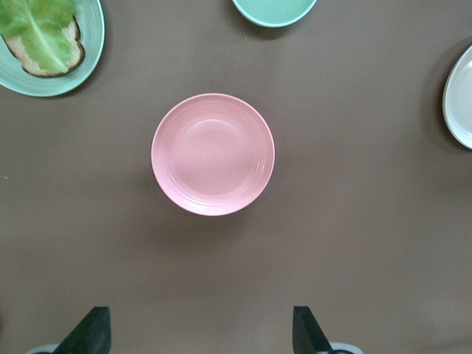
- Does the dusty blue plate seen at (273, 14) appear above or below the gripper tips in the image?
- Above.
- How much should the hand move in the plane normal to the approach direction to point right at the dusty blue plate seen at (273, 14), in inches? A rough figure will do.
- Right 3 in, up 12 in.
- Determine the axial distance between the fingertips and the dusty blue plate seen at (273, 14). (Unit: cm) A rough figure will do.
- 32 cm.
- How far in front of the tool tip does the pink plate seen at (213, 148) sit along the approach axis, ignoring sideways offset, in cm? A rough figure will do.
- 36 cm.
